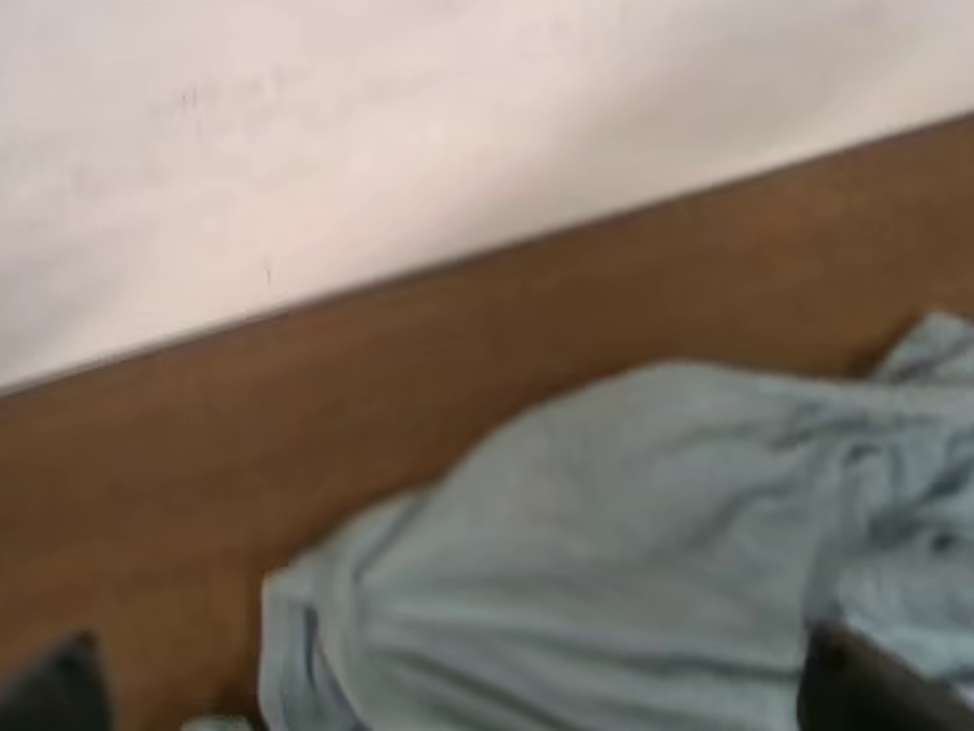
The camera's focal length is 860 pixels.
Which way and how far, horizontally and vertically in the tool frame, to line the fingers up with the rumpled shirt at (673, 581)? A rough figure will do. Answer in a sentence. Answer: Go 9 cm to the right and 16 cm down.
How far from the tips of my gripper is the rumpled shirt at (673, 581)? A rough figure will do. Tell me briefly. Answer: 28 cm.
